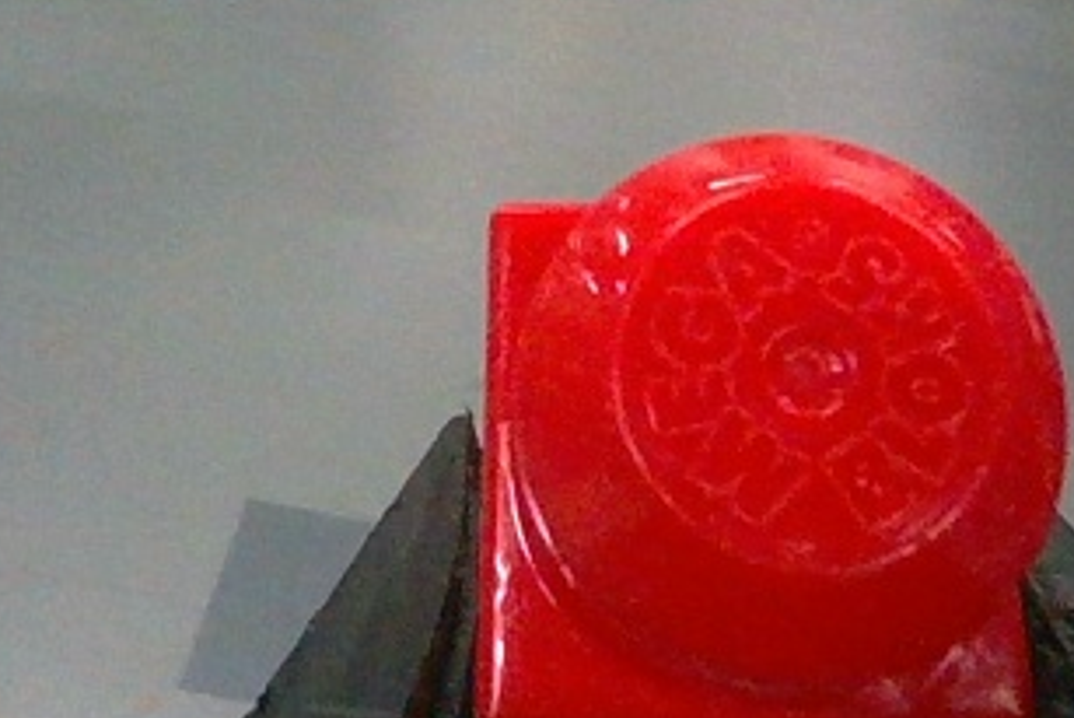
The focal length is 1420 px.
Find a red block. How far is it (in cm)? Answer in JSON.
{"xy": [774, 474], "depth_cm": 7.0}
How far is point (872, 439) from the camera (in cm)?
7.2
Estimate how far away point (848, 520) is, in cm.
6.9
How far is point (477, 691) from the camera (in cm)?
7.5
